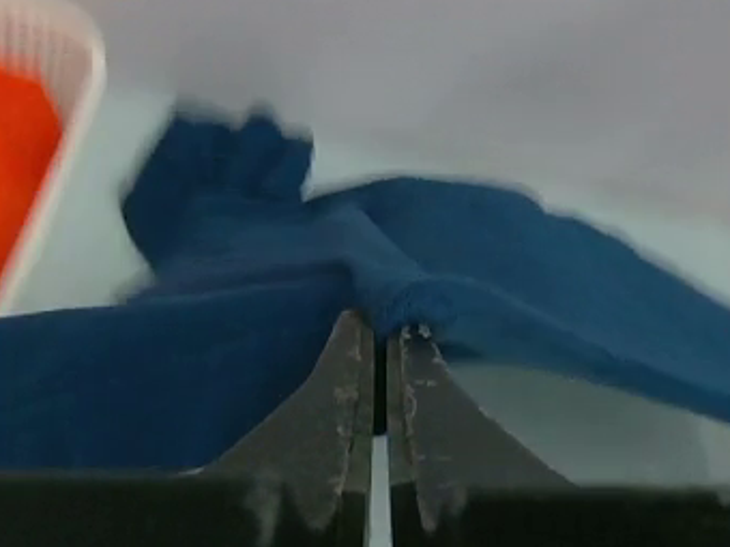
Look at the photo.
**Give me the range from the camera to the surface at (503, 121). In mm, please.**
758 millimetres

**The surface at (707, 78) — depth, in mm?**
726 millimetres

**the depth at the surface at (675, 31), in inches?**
27.0 inches

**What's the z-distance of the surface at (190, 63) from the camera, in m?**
0.695 metres

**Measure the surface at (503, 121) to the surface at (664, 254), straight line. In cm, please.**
23.5 centimetres

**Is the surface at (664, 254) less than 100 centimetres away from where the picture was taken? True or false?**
true

